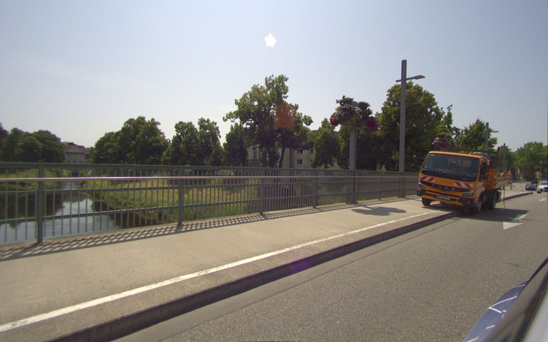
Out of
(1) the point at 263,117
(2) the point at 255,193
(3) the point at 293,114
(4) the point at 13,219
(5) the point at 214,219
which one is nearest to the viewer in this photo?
(4) the point at 13,219

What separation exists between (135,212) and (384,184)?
36.6 ft

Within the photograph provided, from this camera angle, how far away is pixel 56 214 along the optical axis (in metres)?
4.88

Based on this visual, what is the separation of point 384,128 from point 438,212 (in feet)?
121

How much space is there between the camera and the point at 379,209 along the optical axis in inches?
381

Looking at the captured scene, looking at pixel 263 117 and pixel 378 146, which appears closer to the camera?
pixel 378 146

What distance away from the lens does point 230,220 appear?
33.9 m

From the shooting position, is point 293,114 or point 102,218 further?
point 293,114

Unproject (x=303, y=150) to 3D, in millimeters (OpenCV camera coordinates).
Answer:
(8446, -4315, 71551)

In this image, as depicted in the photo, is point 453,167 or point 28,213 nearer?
point 28,213

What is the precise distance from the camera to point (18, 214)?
447cm

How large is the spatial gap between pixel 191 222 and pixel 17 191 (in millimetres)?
35222

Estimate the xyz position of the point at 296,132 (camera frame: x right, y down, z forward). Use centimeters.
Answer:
(483, -632, 5284)

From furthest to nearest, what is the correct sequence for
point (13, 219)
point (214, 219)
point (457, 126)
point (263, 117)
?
point (457, 126), point (263, 117), point (214, 219), point (13, 219)

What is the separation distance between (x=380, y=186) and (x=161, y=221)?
1539 inches

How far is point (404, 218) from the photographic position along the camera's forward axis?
7.97 meters

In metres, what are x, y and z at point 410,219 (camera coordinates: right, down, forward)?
(3.92, 1.38, 7.94)

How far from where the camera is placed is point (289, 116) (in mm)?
50848

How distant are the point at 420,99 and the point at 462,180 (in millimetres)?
34031

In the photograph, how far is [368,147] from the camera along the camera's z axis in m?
47.6

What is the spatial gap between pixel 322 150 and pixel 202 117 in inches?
1508

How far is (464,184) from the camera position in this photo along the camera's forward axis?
1008 cm

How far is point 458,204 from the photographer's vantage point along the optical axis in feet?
36.3
